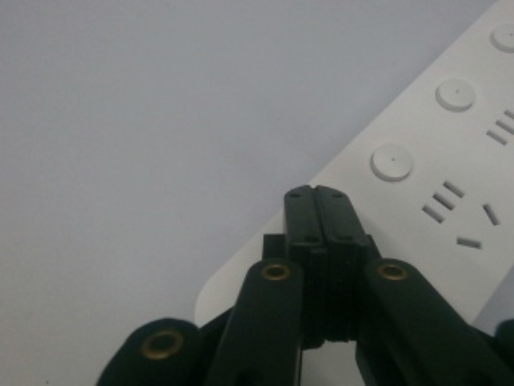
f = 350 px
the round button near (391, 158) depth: 12 cm
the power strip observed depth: 12 cm
